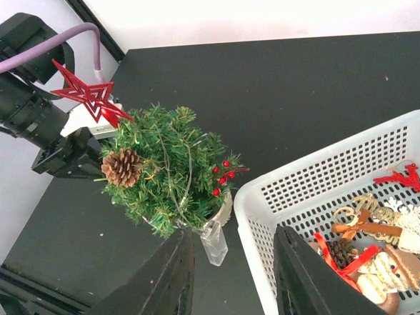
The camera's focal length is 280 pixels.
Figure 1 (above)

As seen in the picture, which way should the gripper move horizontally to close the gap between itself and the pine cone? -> left
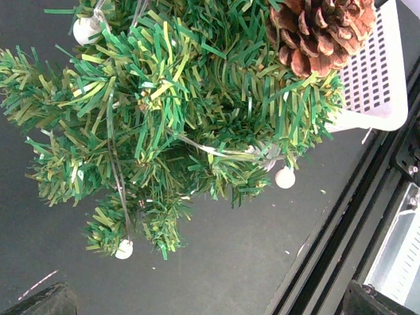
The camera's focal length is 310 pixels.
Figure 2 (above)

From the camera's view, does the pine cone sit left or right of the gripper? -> right
